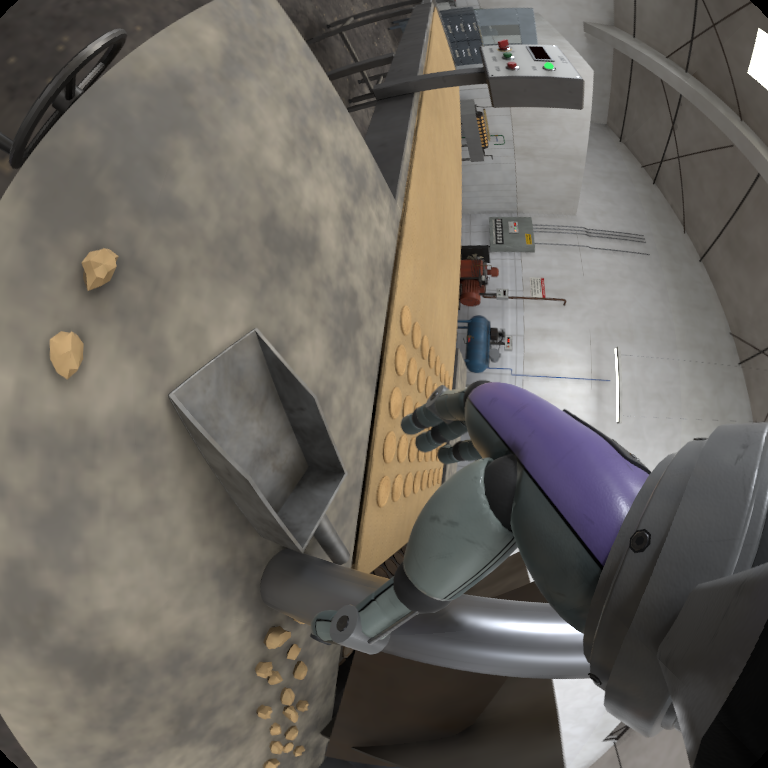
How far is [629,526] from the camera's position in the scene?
0.040 m

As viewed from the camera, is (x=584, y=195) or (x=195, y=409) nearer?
(x=195, y=409)

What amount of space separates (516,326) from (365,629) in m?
6.477

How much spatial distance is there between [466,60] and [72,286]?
5.170 m

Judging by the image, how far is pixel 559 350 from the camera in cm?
549.0

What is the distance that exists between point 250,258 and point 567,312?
6682 millimetres

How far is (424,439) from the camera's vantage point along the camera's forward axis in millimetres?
204

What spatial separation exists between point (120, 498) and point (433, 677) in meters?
0.363

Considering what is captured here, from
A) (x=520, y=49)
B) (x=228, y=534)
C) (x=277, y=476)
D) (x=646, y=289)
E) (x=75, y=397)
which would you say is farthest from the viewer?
(x=646, y=289)

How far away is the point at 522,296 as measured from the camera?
5.961m

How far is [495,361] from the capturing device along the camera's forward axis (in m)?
5.547

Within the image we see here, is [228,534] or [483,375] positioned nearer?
[228,534]

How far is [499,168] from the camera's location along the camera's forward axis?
518.5 centimetres

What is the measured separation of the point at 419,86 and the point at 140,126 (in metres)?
0.825

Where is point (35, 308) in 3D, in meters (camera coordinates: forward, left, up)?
(0.080, 0.159, 0.034)

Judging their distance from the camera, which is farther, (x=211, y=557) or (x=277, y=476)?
(x=277, y=476)

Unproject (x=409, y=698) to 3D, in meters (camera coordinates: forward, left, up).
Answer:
(0.253, -0.031, -0.381)

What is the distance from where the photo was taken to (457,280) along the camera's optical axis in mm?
1126

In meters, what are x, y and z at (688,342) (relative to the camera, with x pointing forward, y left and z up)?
(4.440, -6.294, 0.858)

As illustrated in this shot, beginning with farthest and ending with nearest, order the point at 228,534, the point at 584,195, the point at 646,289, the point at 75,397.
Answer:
the point at 584,195 → the point at 646,289 → the point at 228,534 → the point at 75,397

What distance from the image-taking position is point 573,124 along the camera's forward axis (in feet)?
11.777

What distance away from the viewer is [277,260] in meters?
0.245

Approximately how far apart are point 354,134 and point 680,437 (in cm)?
705.1
